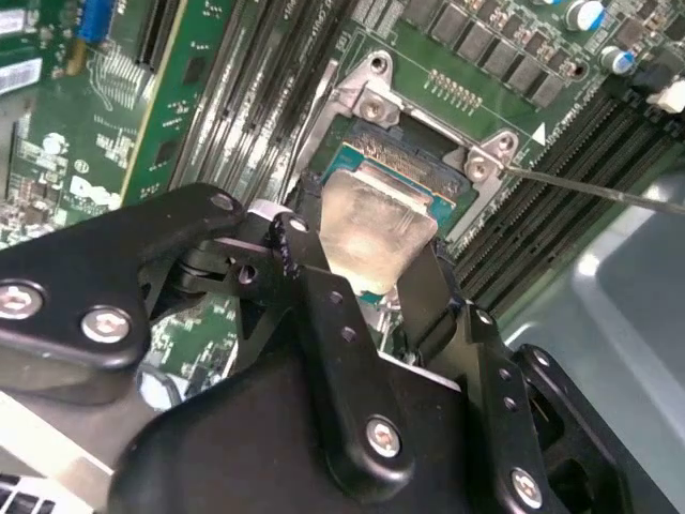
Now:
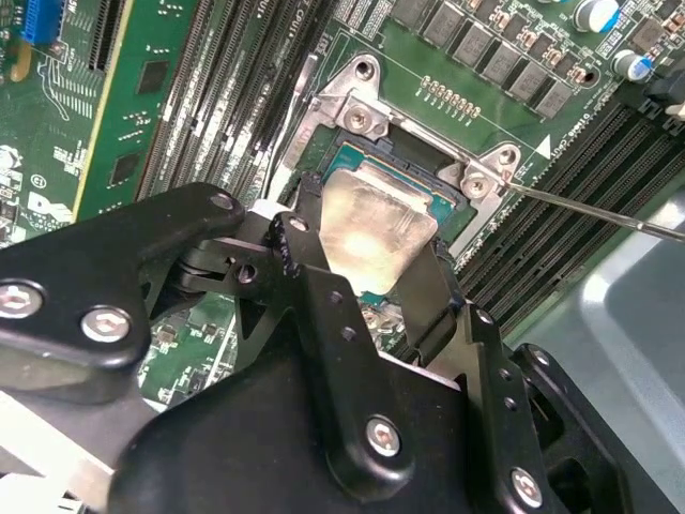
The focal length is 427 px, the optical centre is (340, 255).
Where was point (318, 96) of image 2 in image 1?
[337, 88]
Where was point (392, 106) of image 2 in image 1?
[403, 97]
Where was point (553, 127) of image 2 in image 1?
[548, 116]
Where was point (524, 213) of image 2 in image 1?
[522, 194]
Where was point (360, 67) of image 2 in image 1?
[374, 63]
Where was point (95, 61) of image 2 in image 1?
[142, 56]
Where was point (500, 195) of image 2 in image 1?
[500, 178]
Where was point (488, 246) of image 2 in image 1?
[489, 226]
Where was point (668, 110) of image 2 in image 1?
[648, 100]
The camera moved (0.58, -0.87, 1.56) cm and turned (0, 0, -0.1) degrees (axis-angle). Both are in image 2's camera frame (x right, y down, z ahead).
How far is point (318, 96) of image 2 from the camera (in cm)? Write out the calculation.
Same point in image 1: (337, 88)
Lens distortion: small
Without the rotation = (337, 88) rotated by (0, 0, 0.1) degrees = (337, 88)
Disparity in x = 337 - 318 = 19 px
Pixels from centre = 337 - 340 = -3 px
Depth = (focal length * move right - pixels from centre * move ahead) / disparity = (427 * 0.58 - (-3) * 1.56) / 19 = (247.66 - (-4.68)) / 19 = 252.34 / 19 = 13.3 cm
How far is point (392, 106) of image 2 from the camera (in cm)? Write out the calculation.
Same point in image 1: (403, 97)
Lens distortion: small
Without the rotation = (403, 97) rotated by (0, 0, 0.1) degrees = (403, 97)
Disparity in x = 403 - 392 = 11 px
Pixels from centre = 403 - 340 = 63 px
Depth = (focal length * move right - pixels from centre * move ahead) / disparity = (427 * 0.58 - 63 * 1.56) / 11 = (247.66 - 98.28) / 11 = 149.38 / 11 = 13.6 cm
